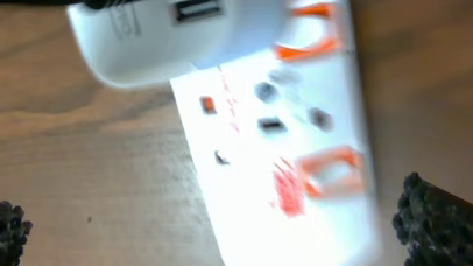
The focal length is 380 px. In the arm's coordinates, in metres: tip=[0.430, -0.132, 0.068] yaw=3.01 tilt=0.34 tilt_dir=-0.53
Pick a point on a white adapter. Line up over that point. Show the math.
White adapter: pixel (166, 36)
Where the gripper would land: (238, 135)
Offset right in the image: about -0.014 m
Offset up in the image: about 0.043 m
Image right, in the arm's axes = (cos(yaw), sin(yaw)) = (cos(3.01), sin(3.01)) = (-0.991, 0.131)
Image up, in the arm's axes = (-sin(yaw), cos(yaw)) = (-0.131, -0.991)
Move = offset right * image right + offset up * image up = -0.014 * (-0.991, 0.131) + 0.043 * (-0.131, -0.991) = (0.008, -0.044) m
Target = tip + move = (0.430, -0.132) + (0.008, -0.044) = (0.438, -0.176) m
Distance to move = sqrt(0.008^2 + (-0.044)^2) = 0.045 m
Lined up to begin with (within 0.02 m)? 0.045 >= 0.02, so no
